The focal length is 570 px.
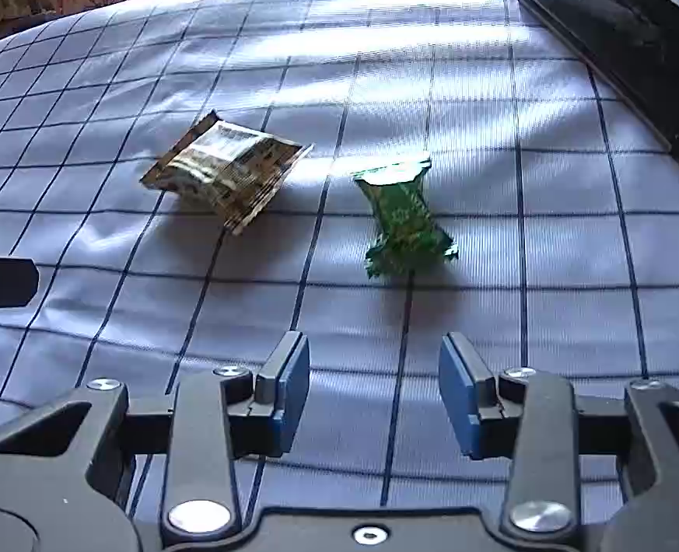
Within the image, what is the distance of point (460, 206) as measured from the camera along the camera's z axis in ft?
0.74

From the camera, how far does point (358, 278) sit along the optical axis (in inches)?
8.52

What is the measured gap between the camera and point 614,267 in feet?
0.64

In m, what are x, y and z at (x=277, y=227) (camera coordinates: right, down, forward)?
(-0.026, -0.020, 0.239)

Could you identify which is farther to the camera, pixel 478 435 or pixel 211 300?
pixel 211 300

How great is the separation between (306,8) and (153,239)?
19.0 centimetres

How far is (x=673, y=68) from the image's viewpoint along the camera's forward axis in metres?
0.23

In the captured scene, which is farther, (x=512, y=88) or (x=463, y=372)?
(x=512, y=88)

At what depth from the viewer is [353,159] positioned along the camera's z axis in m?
0.25

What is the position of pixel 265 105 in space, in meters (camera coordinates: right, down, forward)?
(-0.039, -0.088, 0.290)

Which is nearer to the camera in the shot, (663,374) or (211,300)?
(663,374)

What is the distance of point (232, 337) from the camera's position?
0.21m

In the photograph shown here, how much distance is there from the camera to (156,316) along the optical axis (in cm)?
22.4

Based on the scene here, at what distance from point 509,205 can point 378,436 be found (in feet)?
0.35

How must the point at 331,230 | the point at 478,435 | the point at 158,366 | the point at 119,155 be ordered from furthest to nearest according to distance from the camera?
the point at 119,155
the point at 331,230
the point at 158,366
the point at 478,435

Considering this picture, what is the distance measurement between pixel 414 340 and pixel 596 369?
0.204ft

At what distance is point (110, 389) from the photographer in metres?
0.09

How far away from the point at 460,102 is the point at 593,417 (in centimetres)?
20.9

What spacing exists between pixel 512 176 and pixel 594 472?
0.415 ft

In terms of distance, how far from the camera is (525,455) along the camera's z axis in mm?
70

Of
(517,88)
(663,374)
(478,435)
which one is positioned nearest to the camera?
(478,435)

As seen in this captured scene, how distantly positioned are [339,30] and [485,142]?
130mm

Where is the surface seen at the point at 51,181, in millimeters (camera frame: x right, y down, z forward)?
(-161, -49, 293)
